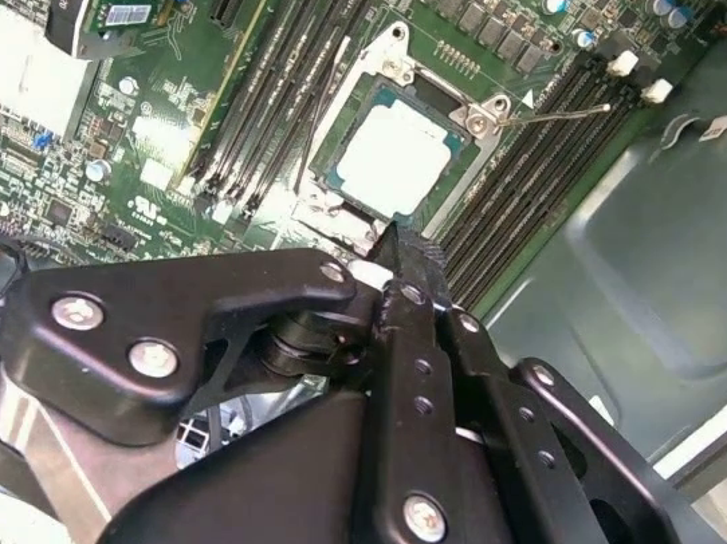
Of the surface at x=525, y=343 and the surface at x=517, y=395, the one with the larger depth is the surface at x=525, y=343.
Between the surface at x=150, y=252 and the surface at x=710, y=156, the one lying at greater depth is the surface at x=150, y=252.
Along the camera's viewing axis, the surface at x=289, y=20 is 231 mm out.
